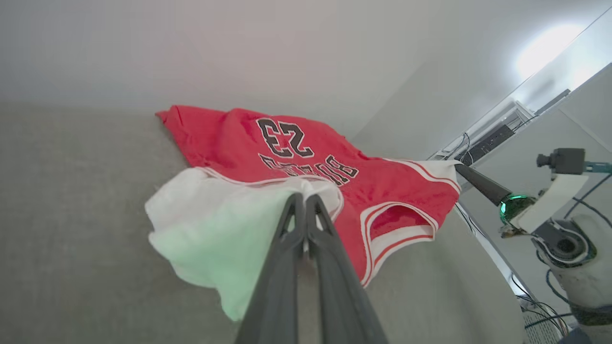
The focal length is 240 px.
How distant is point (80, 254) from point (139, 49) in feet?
0.825

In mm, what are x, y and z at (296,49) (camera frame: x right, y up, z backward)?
(-15, 185, -384)

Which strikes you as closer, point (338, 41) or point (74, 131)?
point (74, 131)

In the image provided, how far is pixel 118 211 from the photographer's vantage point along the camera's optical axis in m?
0.207

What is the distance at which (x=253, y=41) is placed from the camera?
0.347 m

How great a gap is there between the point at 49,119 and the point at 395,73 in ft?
1.844

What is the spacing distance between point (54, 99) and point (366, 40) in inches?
18.76

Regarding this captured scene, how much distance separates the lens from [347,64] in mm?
450

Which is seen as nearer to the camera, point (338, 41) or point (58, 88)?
point (58, 88)

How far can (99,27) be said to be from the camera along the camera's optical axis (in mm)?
261

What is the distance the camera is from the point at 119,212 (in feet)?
0.677

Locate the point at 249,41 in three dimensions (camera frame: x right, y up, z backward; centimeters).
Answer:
(-8.2, 17.8, -34.4)

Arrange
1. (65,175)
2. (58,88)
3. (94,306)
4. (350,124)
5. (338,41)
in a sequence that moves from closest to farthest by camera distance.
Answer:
(94,306)
(65,175)
(58,88)
(338,41)
(350,124)

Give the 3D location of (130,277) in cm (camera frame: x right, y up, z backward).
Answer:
(-13.4, -8.8, -17.6)

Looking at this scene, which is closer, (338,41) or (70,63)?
(70,63)

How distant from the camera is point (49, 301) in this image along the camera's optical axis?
144 millimetres

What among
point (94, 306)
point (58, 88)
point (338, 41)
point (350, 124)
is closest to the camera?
point (94, 306)

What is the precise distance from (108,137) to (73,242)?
0.410 feet

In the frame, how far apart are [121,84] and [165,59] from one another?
2.77 inches

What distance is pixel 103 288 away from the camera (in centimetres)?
16.3

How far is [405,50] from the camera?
484 millimetres

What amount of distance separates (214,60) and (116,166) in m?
0.198

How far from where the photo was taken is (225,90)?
1.270 feet
